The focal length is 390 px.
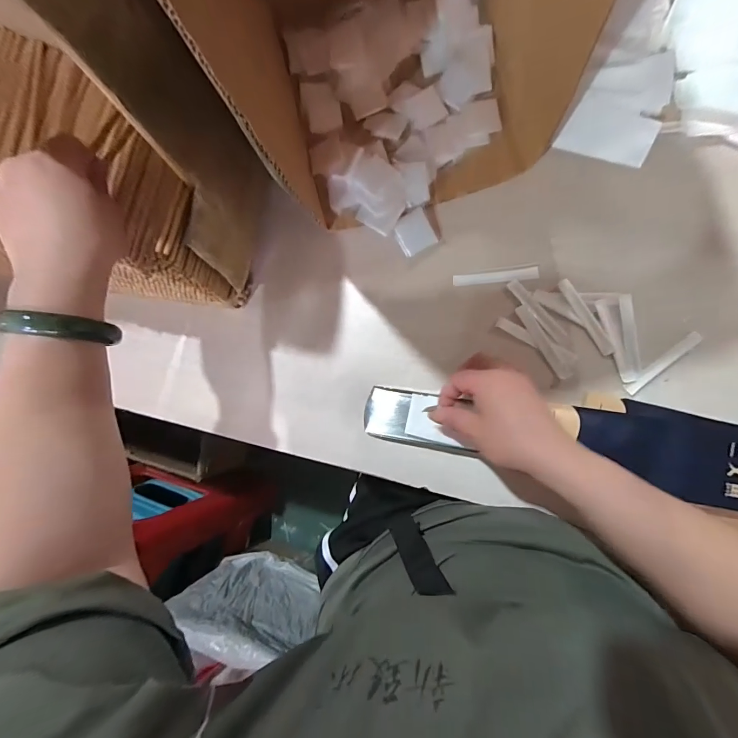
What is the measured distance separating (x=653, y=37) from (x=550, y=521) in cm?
50.7

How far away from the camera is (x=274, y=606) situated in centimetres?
74.1

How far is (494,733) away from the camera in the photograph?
17.8 centimetres

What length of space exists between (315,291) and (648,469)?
398 mm

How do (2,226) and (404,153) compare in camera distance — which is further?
(404,153)

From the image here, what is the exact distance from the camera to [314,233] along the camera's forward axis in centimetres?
45.5

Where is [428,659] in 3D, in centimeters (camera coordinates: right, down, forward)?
(3.4, 16.5, 21.2)

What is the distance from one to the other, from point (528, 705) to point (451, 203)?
443mm

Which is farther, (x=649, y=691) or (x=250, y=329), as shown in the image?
(x=250, y=329)

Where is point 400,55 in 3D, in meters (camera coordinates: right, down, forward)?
(0.037, -0.363, 0.465)

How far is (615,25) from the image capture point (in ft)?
1.265

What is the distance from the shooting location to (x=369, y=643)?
0.229 m

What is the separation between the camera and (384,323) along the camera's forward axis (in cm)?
44.9

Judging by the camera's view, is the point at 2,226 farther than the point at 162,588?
No

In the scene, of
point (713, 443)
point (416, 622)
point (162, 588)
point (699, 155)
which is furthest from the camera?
point (162, 588)

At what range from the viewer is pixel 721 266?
385mm

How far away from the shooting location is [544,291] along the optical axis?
0.412 meters

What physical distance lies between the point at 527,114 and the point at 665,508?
1.303 feet

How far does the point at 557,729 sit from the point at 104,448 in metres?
0.320

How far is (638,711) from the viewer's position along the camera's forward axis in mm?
176

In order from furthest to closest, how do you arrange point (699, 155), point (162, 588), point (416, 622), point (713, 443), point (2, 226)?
point (162, 588) → point (699, 155) → point (713, 443) → point (2, 226) → point (416, 622)

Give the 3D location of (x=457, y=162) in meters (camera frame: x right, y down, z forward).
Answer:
(0.102, -0.232, 0.443)

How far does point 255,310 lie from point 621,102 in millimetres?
452
